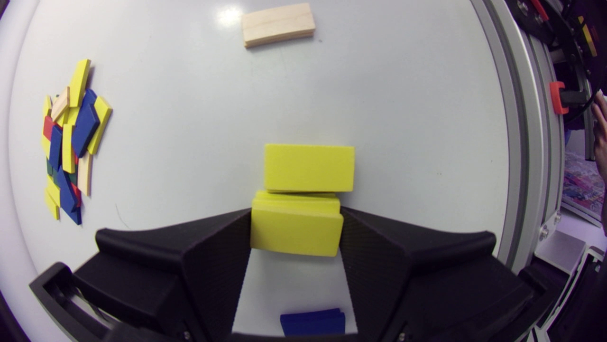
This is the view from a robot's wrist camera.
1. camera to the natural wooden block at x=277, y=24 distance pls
10.2 cm
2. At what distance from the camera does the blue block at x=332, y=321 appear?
11.2 cm
